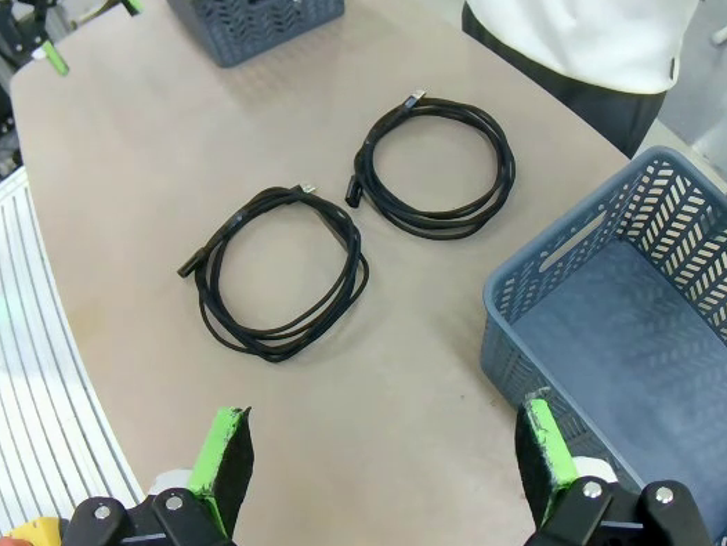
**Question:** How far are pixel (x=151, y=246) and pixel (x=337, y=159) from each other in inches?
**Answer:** 8.7

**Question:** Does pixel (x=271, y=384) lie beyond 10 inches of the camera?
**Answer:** Yes.

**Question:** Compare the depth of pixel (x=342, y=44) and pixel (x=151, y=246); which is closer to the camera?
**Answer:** pixel (x=151, y=246)

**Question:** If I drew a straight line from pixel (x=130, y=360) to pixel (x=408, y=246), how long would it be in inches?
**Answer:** 11.4

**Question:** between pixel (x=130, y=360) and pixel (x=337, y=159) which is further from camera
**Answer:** pixel (x=337, y=159)

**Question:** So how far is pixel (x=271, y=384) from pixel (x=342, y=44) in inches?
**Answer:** 17.7

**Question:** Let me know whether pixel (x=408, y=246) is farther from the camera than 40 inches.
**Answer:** No.

